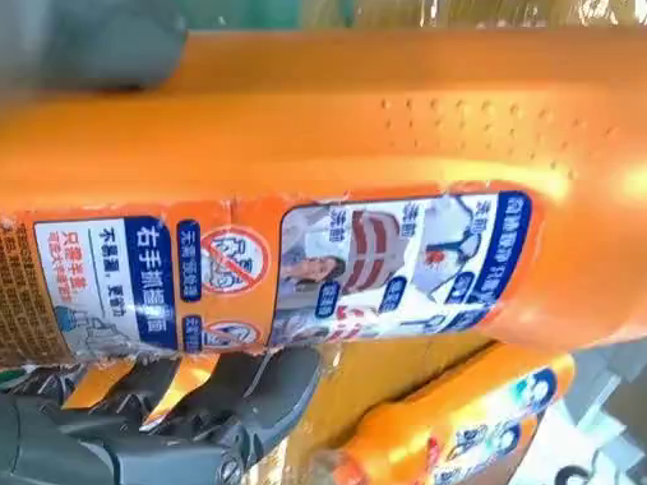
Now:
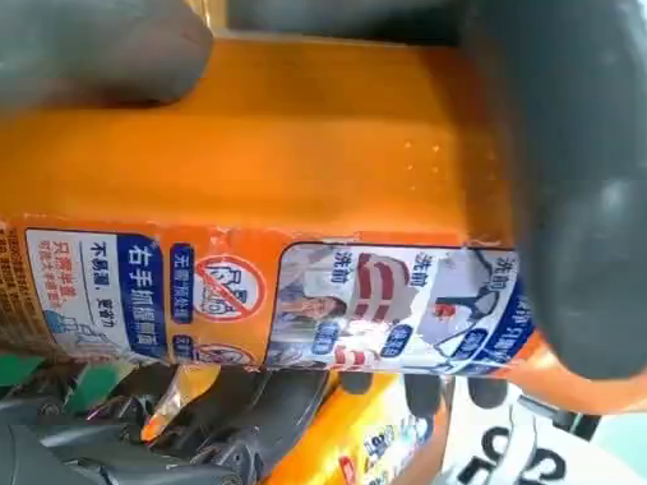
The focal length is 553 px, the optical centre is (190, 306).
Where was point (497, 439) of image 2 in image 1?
[573, 478]
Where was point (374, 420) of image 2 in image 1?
[474, 415]
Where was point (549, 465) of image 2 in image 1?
out of view
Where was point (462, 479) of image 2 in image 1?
out of view
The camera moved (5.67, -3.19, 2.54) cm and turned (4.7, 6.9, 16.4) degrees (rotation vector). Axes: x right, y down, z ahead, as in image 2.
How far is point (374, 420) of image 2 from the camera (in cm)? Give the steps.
Match in image 1: (474, 415)
Lens distortion: small
Corrected for the turn = (474, 415) rotated by (-4.7, -6.9, -16.4) degrees = (422, 382)
Shift in x = 422 - 374 = 48 px
Pixels from centre = 422 - 190 = 232 px
Depth = (focal length * move right - pixels from centre * move ahead) / shift = (553 * 5.67 - 232 * 2.54) / 48 = (3135.51 - 589.28) / 48 = 2546.23 / 48 = 53.0 cm
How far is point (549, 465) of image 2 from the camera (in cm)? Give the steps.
Match in image 1: out of view, so can't triangulate
Estimated depth ≈ 73.1 cm
